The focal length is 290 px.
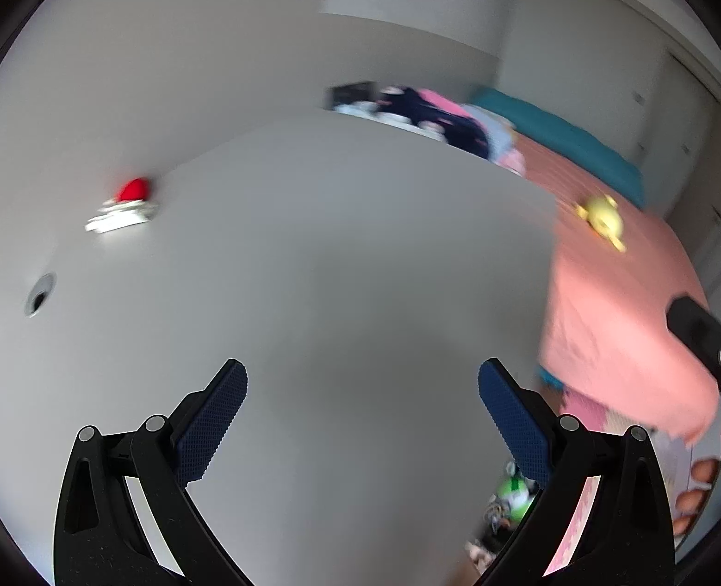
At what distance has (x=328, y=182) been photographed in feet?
0.99

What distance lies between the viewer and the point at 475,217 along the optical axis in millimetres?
286

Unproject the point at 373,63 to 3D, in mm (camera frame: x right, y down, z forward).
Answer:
(31, -571, 542)

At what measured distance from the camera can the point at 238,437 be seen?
0.458 ft

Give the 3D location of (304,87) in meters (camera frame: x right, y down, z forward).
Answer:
(-0.108, -0.393, 0.437)

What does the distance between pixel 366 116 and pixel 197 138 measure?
373 mm

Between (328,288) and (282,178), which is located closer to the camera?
(328,288)

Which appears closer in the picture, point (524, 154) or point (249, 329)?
point (249, 329)

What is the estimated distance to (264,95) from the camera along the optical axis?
0.38 meters

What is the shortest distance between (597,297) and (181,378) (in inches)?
38.10

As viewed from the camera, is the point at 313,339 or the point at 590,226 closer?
the point at 313,339

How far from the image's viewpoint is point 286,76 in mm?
387

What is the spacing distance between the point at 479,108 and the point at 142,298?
1.72m

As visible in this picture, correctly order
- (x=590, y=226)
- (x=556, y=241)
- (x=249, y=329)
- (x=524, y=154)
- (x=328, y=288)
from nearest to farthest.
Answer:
1. (x=249, y=329)
2. (x=328, y=288)
3. (x=556, y=241)
4. (x=590, y=226)
5. (x=524, y=154)

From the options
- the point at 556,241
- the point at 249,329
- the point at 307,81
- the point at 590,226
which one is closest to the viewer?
the point at 249,329

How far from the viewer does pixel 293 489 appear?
4.94 inches

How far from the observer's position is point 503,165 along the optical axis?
0.82 meters

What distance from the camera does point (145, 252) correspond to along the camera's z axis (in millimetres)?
221

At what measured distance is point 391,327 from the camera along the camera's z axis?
0.641 feet

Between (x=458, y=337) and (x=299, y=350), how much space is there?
0.11 metres

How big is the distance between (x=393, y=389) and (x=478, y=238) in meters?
0.18

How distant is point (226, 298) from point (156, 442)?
155 mm

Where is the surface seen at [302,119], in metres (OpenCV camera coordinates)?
(-0.106, -0.312, 0.441)
